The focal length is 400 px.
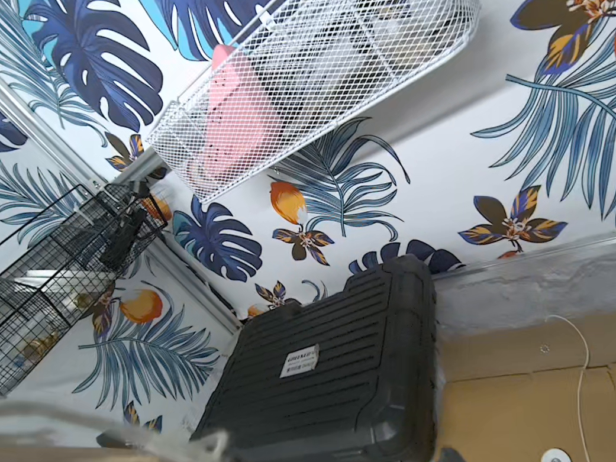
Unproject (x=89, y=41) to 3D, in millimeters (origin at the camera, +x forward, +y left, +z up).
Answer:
(636, 323, 264)

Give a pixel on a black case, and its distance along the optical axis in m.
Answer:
(329, 377), 0.492 m

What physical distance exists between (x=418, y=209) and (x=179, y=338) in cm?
61.5

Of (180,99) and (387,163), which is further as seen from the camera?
(180,99)

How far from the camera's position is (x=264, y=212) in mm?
742

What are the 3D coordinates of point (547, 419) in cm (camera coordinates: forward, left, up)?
(35.7, -23.1, -16.9)

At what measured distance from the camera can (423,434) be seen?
399mm

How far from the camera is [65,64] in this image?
68.5 cm

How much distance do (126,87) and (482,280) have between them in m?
0.614

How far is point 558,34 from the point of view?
15.19 inches

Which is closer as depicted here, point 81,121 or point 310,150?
point 310,150

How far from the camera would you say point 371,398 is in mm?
420

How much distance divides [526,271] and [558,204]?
0.300 ft

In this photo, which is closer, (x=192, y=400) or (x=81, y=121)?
(x=81, y=121)

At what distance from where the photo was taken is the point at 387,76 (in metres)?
0.344

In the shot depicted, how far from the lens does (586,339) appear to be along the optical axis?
38.8cm

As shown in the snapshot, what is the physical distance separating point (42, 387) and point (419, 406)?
0.660 meters

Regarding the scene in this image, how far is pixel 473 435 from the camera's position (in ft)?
1.292

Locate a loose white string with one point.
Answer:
(589, 451)
